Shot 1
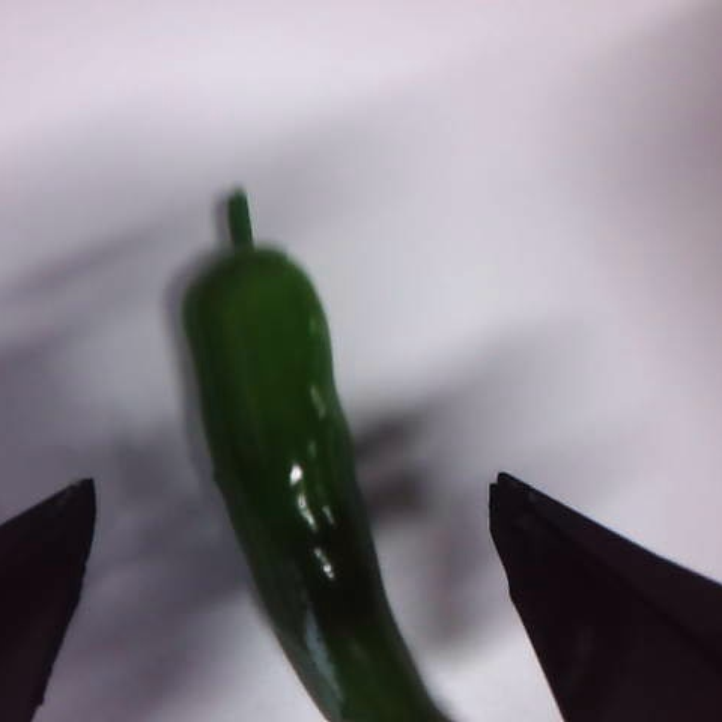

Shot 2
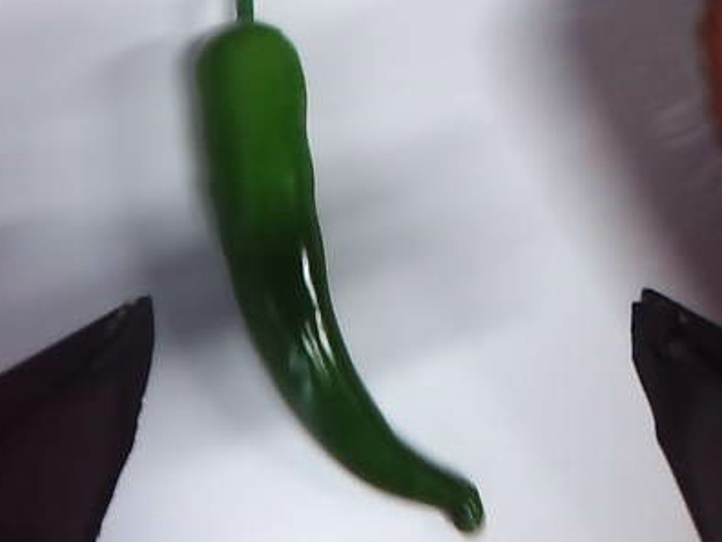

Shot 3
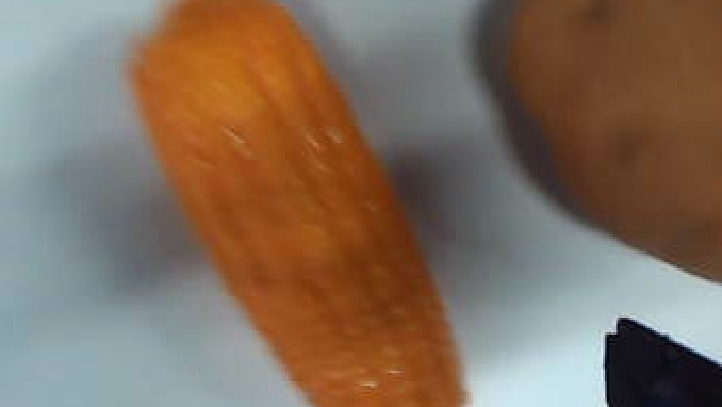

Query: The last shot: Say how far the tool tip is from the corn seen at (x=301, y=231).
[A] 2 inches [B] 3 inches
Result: B
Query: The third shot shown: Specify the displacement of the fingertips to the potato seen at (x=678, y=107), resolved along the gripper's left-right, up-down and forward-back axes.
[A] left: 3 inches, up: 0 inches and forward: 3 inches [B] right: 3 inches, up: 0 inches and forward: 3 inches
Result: B
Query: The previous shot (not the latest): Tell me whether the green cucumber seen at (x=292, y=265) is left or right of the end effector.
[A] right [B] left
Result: B
